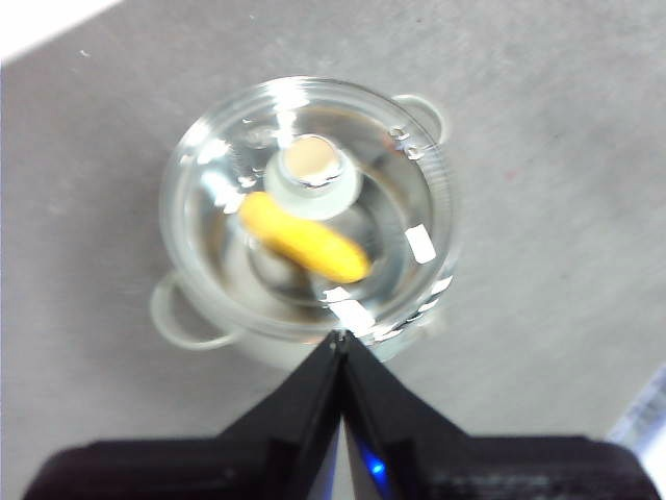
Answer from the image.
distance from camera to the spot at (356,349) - 11 centimeters
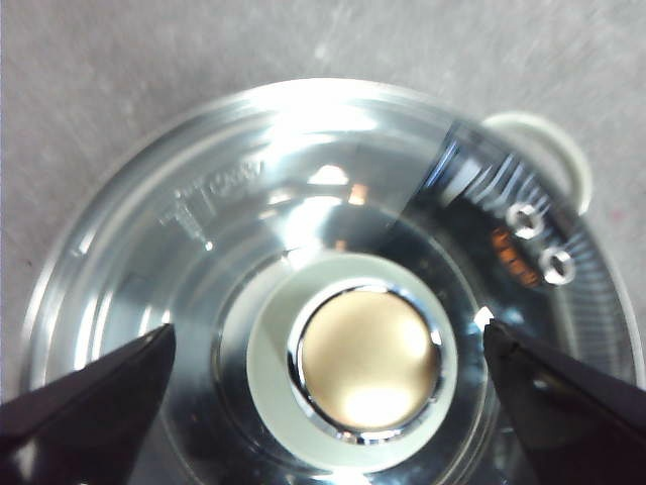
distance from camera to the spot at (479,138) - 22 centimeters
